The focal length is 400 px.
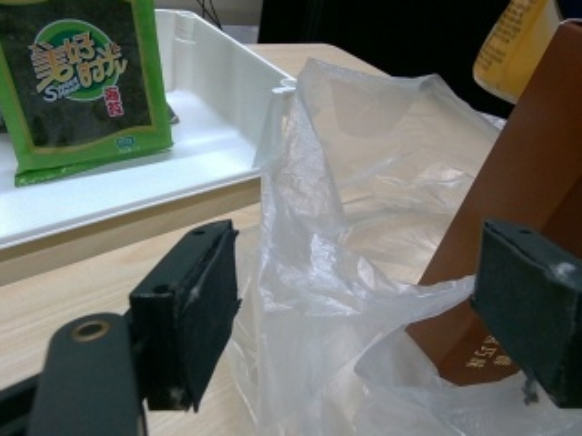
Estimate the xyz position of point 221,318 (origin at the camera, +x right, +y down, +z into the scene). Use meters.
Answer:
(-0.015, 0.022, 0.088)

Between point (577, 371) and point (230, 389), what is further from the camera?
point (230, 389)

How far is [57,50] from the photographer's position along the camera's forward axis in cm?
26.5

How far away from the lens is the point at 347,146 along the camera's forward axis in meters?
0.24

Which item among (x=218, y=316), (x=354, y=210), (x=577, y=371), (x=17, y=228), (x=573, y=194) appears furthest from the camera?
(x=354, y=210)

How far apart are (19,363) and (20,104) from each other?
0.532 ft

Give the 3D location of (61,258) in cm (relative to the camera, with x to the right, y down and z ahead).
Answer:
(-13.5, 2.4, 24.5)

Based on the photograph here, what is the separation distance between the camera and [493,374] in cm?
16.7

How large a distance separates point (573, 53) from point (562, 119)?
0.02 m

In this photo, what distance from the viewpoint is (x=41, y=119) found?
27.5 cm

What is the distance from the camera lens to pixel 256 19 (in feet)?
5.22

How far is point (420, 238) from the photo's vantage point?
0.31 meters

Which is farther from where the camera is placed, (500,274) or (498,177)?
(498,177)

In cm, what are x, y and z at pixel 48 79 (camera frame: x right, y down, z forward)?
(-15.5, -8.9, 26.8)

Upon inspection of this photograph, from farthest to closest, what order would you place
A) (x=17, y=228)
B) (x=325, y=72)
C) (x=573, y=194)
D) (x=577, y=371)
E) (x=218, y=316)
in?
(x=17, y=228), (x=325, y=72), (x=573, y=194), (x=218, y=316), (x=577, y=371)

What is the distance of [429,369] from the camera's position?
0.17m

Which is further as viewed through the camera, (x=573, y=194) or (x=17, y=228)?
(x=17, y=228)

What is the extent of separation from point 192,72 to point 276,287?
0.35 meters

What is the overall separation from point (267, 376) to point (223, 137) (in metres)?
0.29

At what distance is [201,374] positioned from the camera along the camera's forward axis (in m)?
0.08

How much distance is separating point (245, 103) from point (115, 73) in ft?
0.38

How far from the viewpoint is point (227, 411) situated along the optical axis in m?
0.19

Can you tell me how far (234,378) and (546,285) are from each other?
0.17 metres
